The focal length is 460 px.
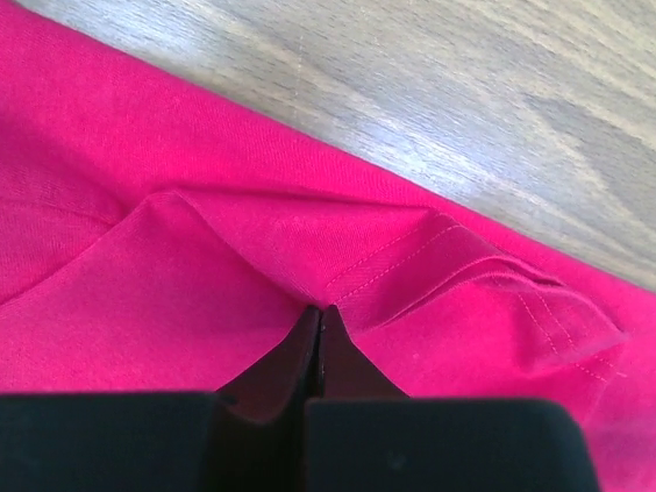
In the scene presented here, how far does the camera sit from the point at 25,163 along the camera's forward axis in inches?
4.92

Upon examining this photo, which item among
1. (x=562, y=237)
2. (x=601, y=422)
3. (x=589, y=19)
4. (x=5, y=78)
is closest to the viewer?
(x=5, y=78)

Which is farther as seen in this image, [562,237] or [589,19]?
[562,237]

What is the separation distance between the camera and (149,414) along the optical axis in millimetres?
33

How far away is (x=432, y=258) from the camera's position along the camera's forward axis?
0.151m

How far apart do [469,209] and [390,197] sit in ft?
0.106

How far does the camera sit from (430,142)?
154 mm

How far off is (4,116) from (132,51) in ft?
0.123

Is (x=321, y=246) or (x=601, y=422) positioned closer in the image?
(x=321, y=246)

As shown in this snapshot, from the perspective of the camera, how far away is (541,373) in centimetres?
18.4

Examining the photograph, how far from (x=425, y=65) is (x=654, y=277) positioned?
14.1cm

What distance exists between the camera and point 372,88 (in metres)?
0.145

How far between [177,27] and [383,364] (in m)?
0.129

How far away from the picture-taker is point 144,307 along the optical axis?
141mm

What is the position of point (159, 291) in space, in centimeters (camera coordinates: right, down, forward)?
(-5.2, 1.4, 14.2)

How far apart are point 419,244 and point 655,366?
0.142 metres

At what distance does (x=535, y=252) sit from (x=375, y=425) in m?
0.161

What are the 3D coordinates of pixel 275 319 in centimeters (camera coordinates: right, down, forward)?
(-1.8, 2.5, 15.3)

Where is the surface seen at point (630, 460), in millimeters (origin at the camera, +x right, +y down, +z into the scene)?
(148, 104, 212)

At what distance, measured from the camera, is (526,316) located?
0.175 m

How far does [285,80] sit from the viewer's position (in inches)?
5.47

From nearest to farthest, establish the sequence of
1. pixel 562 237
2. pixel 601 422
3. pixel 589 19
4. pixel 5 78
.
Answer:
pixel 5 78, pixel 589 19, pixel 562 237, pixel 601 422
